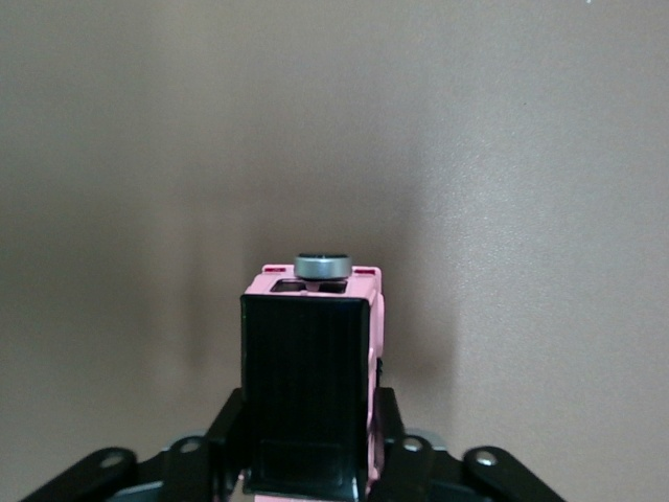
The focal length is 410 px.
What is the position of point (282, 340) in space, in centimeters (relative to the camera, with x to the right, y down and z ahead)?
(-1.8, 2.8, 13.2)

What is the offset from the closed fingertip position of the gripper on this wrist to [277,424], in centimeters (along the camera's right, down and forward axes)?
(-1.0, -0.7, -3.1)

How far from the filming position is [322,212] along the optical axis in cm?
17.4

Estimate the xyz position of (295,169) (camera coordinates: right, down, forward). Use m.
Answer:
(-0.018, -0.037, 0.174)

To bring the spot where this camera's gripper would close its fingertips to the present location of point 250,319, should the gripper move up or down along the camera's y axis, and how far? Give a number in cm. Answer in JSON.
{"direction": "up", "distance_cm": 4.1}

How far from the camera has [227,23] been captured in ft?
0.569

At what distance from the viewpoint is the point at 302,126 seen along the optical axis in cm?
17.3

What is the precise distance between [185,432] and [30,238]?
11.9 cm

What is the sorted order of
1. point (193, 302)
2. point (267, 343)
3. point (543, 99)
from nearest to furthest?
point (267, 343) → point (543, 99) → point (193, 302)

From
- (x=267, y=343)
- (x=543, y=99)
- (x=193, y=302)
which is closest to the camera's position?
(x=267, y=343)

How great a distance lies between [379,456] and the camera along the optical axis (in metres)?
0.128

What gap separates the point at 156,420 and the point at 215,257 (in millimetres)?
85

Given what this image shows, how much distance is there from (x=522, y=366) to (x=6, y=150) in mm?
255

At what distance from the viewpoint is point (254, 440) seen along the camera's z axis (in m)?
0.134

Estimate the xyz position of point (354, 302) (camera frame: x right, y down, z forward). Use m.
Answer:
(0.005, 0.015, 0.127)

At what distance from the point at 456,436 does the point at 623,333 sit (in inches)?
3.16

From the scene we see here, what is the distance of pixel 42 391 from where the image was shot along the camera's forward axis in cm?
19.9

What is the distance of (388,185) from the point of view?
0.170 metres

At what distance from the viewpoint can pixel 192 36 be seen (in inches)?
6.92

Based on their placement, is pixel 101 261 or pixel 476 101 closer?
pixel 476 101

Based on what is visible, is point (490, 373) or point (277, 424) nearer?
point (277, 424)

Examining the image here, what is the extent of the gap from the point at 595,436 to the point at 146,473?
17.0 cm

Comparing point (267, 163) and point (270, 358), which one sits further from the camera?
point (267, 163)

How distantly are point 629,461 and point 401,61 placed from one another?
0.621 ft

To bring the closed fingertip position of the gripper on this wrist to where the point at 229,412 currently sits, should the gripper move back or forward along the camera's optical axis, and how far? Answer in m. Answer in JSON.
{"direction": "back", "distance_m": 0.026}

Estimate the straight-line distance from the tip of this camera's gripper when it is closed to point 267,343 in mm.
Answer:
48

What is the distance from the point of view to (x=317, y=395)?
0.430 feet
